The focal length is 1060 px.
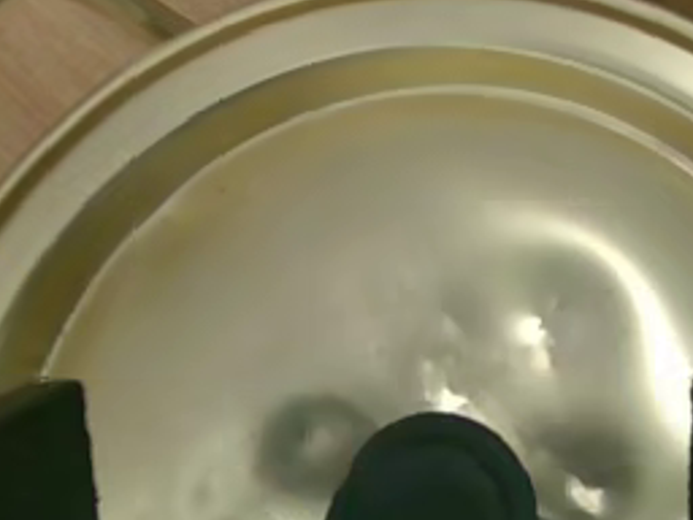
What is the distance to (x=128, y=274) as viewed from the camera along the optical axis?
17.4cm

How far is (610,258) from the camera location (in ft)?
0.518

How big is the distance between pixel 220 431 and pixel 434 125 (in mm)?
57

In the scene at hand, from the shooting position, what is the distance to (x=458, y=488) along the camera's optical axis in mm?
129

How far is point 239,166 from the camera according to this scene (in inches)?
6.80

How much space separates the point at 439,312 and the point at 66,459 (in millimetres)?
60

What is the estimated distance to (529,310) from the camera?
0.516 ft

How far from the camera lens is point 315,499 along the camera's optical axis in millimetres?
157

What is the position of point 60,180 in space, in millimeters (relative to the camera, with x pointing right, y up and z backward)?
(-44, 13, -171)

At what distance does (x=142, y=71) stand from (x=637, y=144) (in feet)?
0.258

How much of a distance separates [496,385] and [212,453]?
4.4cm

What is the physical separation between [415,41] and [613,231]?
43 mm

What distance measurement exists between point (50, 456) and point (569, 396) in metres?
0.072

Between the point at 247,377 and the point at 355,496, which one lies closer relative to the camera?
the point at 355,496

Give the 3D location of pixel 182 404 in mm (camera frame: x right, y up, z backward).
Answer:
(-24, -22, -167)

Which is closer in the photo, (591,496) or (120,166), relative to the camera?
(591,496)

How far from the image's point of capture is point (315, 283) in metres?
0.166

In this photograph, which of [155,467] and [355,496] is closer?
[355,496]

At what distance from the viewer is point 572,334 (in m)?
0.155

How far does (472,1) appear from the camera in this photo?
0.533 feet

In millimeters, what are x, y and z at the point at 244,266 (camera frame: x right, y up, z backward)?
(-15, -1, -169)
